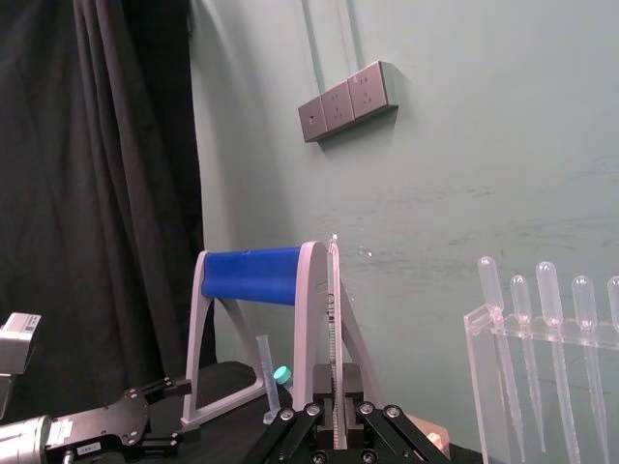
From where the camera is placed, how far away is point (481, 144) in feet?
2.091

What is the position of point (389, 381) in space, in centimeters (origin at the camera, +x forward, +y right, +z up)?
(89.2, 17.8, -33.7)

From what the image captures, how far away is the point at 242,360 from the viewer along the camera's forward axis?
140.0cm

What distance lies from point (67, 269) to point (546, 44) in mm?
1255

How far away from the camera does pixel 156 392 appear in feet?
1.526

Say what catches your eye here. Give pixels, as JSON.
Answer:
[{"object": "thermometer", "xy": [336, 330]}]

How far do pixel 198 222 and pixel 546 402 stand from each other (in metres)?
1.060

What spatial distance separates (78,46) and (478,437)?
54.93 inches

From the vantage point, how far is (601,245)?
53.0 centimetres

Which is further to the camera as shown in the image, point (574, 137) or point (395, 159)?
point (395, 159)

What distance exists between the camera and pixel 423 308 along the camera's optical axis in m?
0.784

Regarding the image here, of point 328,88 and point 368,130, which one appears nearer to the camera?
point 368,130

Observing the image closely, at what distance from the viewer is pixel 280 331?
1205mm

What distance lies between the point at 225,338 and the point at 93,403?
0.471 metres

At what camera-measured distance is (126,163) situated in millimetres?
955

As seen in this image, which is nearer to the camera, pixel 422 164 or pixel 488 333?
pixel 488 333

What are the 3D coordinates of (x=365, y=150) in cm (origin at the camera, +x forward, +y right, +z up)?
(83.6, 11.4, 19.3)

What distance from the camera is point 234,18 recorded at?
1132 millimetres
